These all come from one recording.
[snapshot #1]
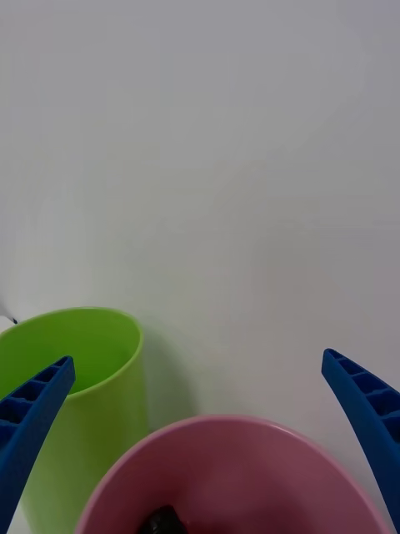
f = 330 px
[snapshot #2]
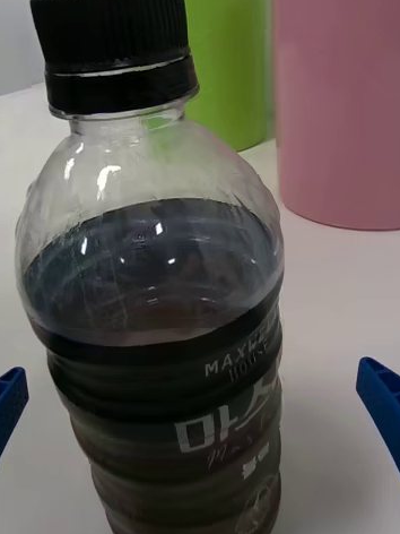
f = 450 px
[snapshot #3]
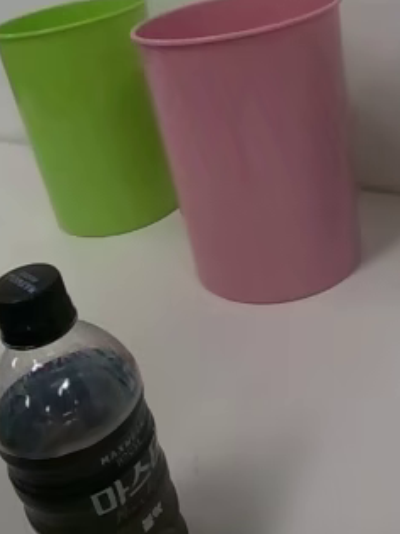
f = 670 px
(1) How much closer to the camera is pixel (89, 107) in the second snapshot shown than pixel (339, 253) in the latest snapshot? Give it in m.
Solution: 0.45m
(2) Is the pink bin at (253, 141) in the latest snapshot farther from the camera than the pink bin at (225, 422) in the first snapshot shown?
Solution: yes
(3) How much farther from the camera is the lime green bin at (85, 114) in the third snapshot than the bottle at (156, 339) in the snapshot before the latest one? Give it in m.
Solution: 0.54m
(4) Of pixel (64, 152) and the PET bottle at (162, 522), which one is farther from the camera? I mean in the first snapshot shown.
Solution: pixel (64, 152)
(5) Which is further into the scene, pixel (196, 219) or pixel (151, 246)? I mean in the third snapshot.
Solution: pixel (151, 246)
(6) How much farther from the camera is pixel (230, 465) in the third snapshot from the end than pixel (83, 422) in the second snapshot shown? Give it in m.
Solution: 0.13m
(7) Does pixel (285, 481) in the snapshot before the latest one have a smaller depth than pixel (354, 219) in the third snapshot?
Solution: yes
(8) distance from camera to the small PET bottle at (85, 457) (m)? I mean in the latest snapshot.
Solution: 0.28m
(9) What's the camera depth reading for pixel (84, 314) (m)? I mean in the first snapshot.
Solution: 0.40m
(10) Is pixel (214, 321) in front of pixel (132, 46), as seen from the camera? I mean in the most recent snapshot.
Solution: yes
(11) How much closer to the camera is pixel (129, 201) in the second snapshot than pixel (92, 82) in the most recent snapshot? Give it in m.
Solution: 0.52m
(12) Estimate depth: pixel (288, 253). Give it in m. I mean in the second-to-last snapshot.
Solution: 0.33m
